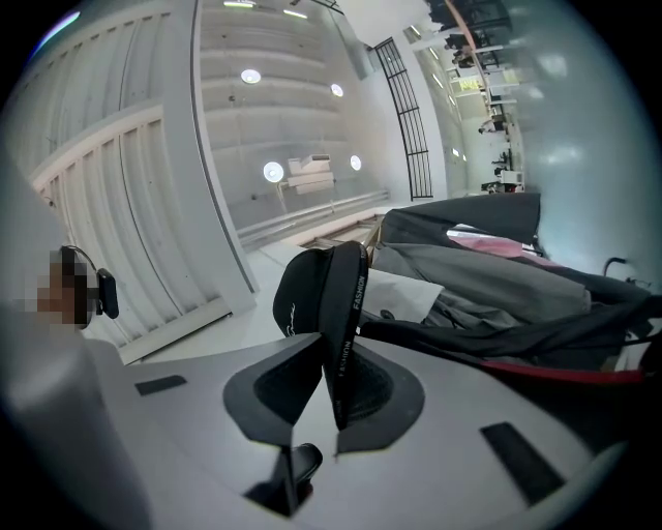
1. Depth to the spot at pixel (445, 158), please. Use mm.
3685 millimetres
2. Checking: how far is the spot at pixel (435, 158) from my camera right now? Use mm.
3812 millimetres
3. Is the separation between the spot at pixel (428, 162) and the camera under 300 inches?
Yes
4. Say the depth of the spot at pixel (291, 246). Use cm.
280.0 centimetres
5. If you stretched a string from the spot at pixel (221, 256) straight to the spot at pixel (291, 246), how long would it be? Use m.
1.730 metres
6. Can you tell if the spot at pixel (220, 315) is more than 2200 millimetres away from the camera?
No
